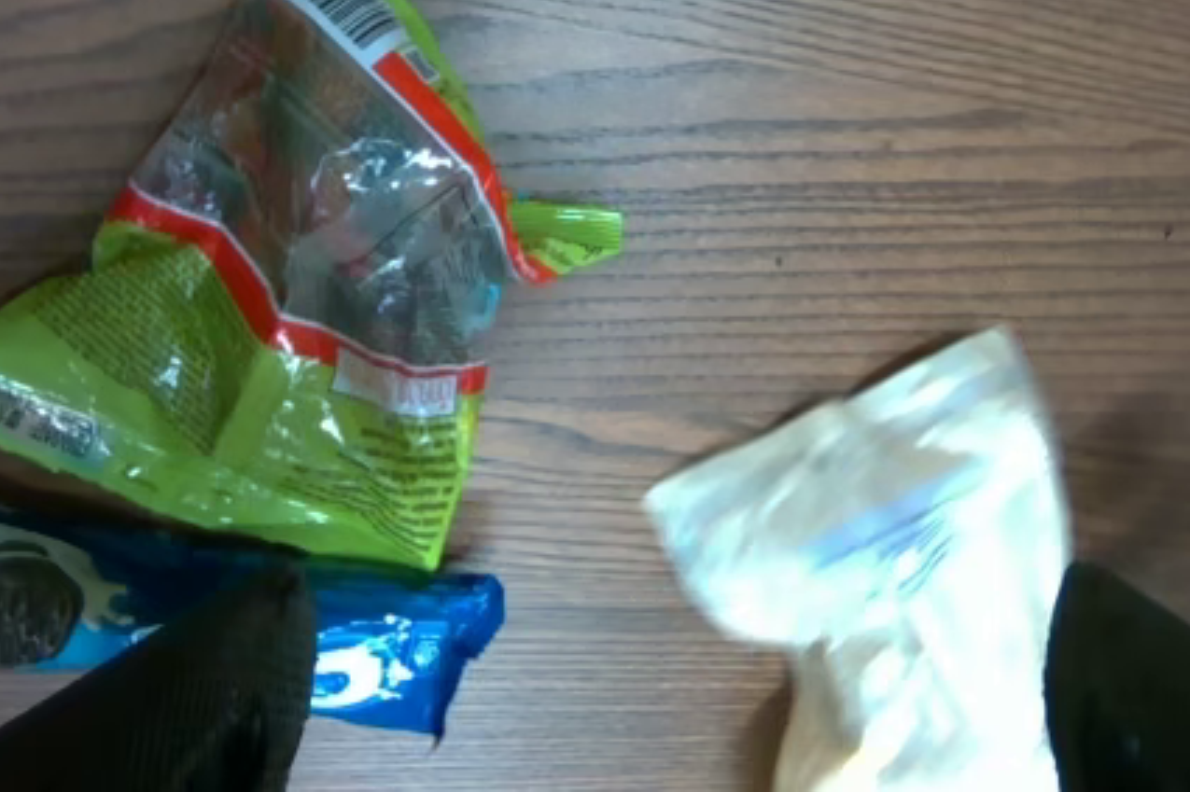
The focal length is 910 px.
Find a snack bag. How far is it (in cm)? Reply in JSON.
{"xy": [245, 373], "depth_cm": 22.8}
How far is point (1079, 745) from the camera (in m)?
0.08
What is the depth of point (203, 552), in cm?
26.7
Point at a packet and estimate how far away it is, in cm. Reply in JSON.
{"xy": [866, 535], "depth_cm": 33.5}
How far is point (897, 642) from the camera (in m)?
0.34
